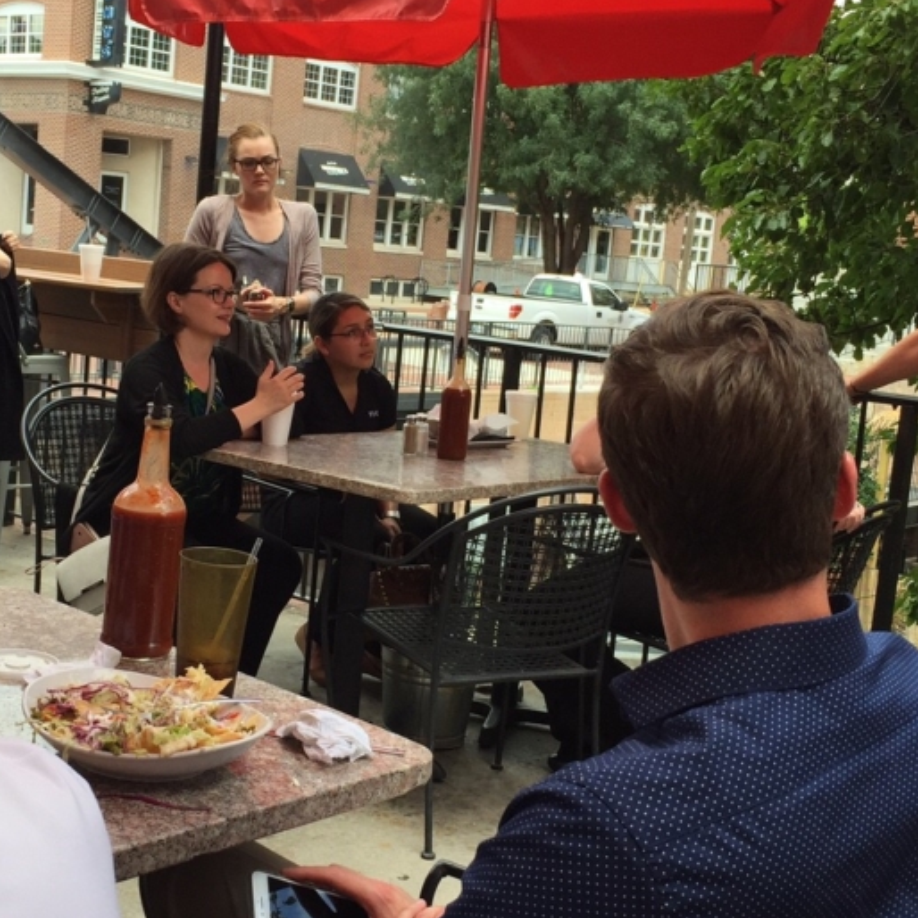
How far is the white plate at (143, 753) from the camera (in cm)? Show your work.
Opposite edges: (27, 685), (266, 735)
Real size: about 28.4 cm
Size in pixels = sqrt((266 - 27)^2 + (735 - 685)^2) = 244 px
Focal length: about 1470 px
Distance = focal length * real size / size in pixels = 1470 * 28.4 / 244 = 171.1 cm
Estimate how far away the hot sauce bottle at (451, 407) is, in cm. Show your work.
Opposite edges: (458, 355), (451, 460)
Real size: about 32.9 cm
Size in pixels = sqrt((458 - 451)^2 + (460 - 355)^2) = 105 px
Distance = focal length * real size / size in pixels = 1470 * 32.9 / 105 = 460.6 cm
